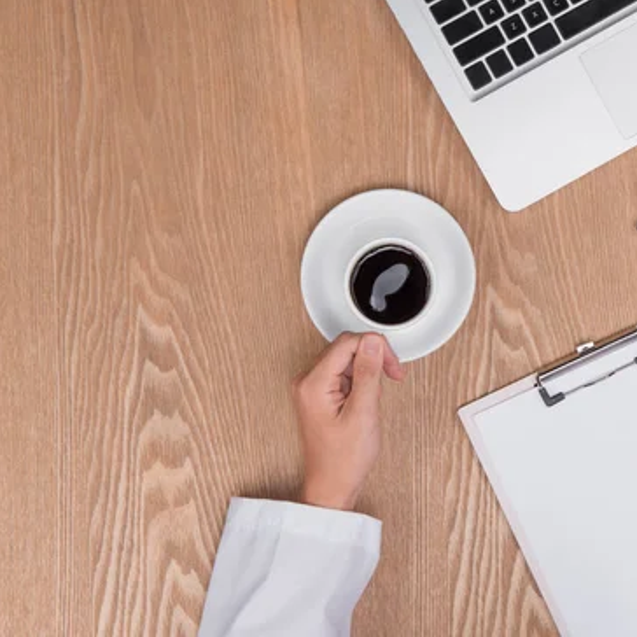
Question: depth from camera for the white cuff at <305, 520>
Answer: It's roughly 1.239 meters from the lens.

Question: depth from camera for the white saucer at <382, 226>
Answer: It's roughly 1.251 meters from the lens.

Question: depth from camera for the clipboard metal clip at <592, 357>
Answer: It's roughly 1.260 meters from the lens.

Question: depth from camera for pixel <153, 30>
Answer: It's roughly 1.256 meters from the lens.

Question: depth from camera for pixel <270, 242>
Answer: It's roughly 1.260 meters from the lens.

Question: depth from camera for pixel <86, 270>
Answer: It's roughly 1.258 meters from the lens.

